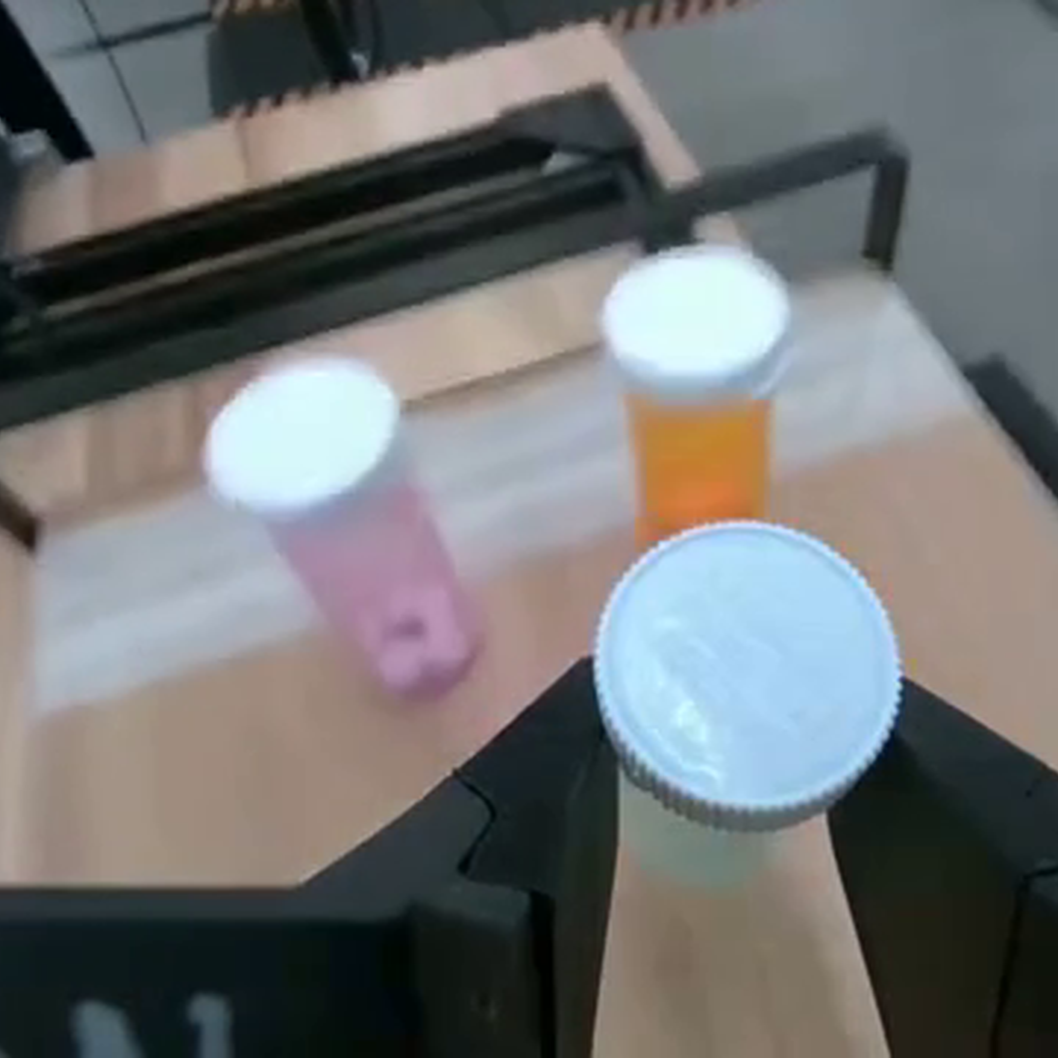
**Question:** Give me the width of the white cap at (745, 671), please. I need it in centimeters. Reply in plain English.
**Answer:** About 2.8 centimetres, judging by the image.

**Question:** For the small orange bottle at (692, 321) and the white cap at (745, 671), whose distance to the camera is larger? Reply in plain English.
**Answer:** the small orange bottle

